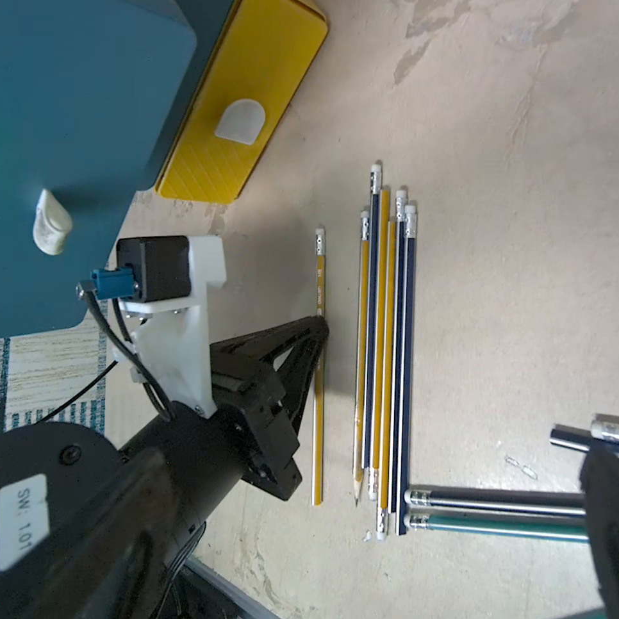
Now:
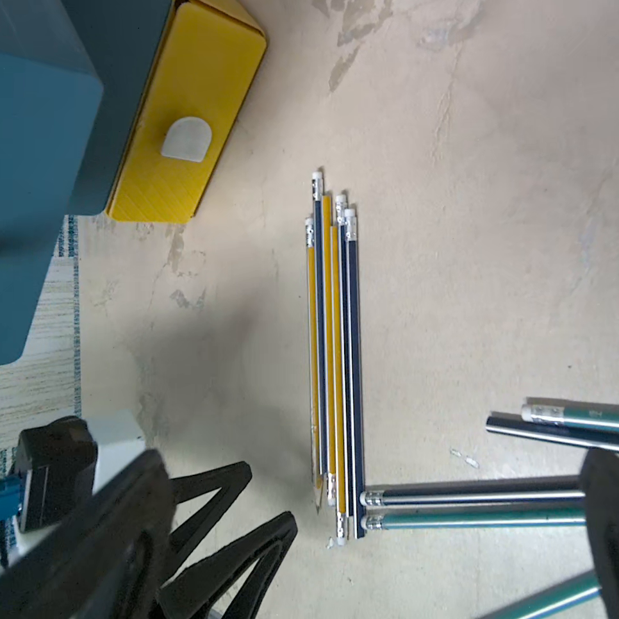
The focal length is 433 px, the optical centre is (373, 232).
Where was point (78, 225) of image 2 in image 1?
hidden
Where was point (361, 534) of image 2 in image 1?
[403, 531]
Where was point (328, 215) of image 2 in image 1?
[386, 210]
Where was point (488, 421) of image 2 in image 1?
[552, 433]
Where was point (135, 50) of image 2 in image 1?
[202, 28]
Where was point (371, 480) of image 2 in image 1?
[416, 479]
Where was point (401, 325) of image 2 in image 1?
[459, 327]
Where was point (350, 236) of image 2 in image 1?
[409, 233]
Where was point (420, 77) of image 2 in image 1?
[497, 76]
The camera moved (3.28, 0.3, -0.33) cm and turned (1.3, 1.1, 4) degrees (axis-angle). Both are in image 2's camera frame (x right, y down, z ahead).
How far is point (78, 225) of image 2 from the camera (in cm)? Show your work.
Same point in image 1: hidden, so can't triangulate
Estimated depth ≈ 66.6 cm
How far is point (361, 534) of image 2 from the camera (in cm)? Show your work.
Same point in image 1: (403, 531)
Lens distortion: small, but non-square pixels can throw off triangulation
Estimated depth ≈ 26.6 cm
